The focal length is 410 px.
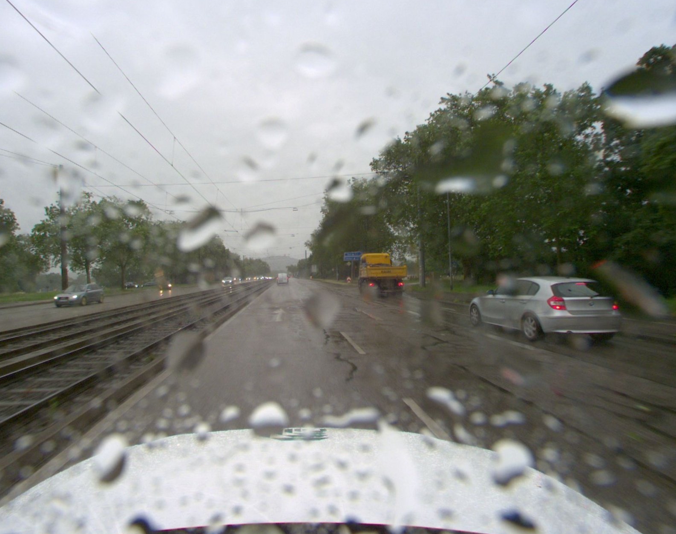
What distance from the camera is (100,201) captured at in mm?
51848

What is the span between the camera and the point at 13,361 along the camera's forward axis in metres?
7.28

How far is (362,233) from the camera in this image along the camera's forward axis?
6272cm

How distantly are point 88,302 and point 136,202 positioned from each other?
32376mm

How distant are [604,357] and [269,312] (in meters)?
11.1

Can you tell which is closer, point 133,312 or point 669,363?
point 669,363

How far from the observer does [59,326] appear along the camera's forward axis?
13821 millimetres

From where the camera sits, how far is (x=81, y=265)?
4624 centimetres

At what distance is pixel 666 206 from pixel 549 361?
31.1ft

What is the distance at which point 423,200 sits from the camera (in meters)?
36.5

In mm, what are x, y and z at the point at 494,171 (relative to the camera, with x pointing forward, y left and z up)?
(23788, -8305, 5094)

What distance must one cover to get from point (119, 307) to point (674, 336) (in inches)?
907

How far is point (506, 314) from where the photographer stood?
10.7 metres

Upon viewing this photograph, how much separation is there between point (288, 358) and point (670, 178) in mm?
10897

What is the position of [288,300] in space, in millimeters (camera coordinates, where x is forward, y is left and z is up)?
(24652, 3125, -1979)

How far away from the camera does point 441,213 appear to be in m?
35.8

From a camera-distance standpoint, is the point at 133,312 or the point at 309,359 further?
the point at 133,312

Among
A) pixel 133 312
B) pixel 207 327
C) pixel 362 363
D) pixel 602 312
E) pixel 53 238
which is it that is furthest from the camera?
pixel 53 238

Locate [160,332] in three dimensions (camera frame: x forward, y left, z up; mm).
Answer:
(12235, 5572, -2012)

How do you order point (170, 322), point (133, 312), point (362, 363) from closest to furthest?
point (362, 363) < point (170, 322) < point (133, 312)

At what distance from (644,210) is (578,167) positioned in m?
8.19

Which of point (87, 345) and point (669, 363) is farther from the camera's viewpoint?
point (87, 345)

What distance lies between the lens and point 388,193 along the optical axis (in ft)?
147
